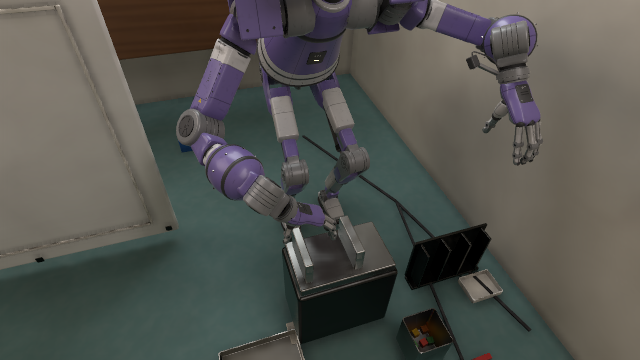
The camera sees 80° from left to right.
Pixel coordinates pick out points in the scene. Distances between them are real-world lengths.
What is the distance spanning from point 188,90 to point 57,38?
1.41m

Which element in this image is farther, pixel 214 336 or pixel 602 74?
pixel 214 336

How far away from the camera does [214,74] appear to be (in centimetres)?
92.8

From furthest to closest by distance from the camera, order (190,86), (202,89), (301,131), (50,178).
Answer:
(190,86), (301,131), (50,178), (202,89)

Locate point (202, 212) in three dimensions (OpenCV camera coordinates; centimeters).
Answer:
(-52.4, 14.5, 170.6)

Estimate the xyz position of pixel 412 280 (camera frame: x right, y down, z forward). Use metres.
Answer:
(0.354, 0.385, 1.463)

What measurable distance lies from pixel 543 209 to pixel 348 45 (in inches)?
65.76

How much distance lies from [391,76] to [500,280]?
3.847 feet

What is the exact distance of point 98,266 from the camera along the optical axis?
1494 millimetres

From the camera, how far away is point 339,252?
1.17 metres

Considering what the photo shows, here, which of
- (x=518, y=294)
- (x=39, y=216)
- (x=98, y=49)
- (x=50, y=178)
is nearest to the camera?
(x=98, y=49)

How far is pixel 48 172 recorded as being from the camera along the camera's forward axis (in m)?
1.21

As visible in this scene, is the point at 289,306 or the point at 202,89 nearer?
the point at 202,89

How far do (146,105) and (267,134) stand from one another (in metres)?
0.80

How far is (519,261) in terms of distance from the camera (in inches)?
56.34

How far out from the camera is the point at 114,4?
5.277 ft

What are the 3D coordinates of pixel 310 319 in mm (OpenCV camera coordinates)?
(-29, 431, 1180)

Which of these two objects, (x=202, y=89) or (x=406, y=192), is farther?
(x=406, y=192)

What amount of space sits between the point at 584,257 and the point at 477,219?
487mm

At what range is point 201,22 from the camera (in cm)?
176.7

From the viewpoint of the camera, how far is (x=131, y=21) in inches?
65.81

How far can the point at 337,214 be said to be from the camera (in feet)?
5.46

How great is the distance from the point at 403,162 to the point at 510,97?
3.885 ft
